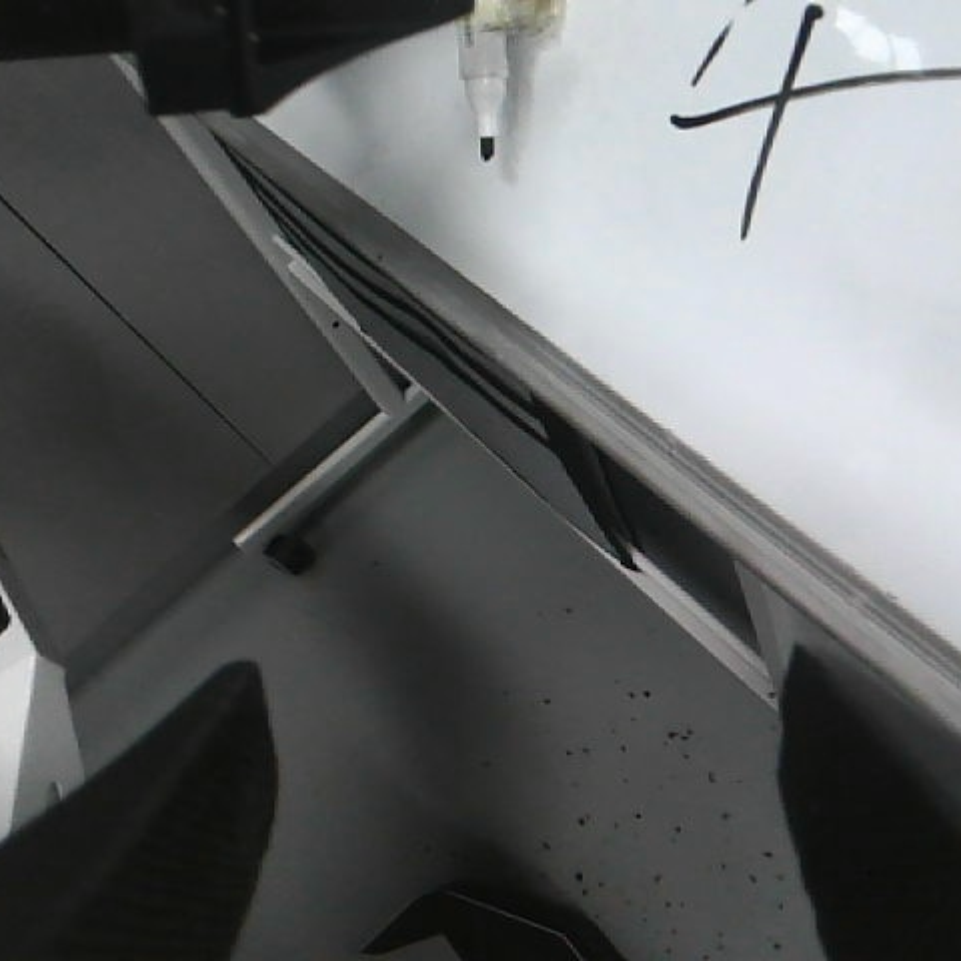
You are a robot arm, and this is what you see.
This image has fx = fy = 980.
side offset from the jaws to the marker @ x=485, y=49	Left by 0.010 m
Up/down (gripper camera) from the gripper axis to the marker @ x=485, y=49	Up
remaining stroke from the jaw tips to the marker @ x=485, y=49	0.241 m
